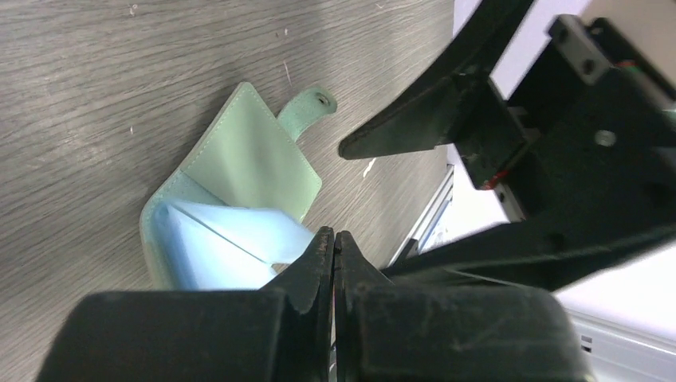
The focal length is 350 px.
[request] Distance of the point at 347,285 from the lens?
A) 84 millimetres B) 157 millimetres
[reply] A
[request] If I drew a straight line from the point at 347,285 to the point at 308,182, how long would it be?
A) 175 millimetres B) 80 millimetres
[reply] A
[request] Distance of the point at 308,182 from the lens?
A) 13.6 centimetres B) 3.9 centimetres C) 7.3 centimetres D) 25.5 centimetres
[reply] D
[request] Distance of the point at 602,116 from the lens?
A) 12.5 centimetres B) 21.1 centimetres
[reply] A
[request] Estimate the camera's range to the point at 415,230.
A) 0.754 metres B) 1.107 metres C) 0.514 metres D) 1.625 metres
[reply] C
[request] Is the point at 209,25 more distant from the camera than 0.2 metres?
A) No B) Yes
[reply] A
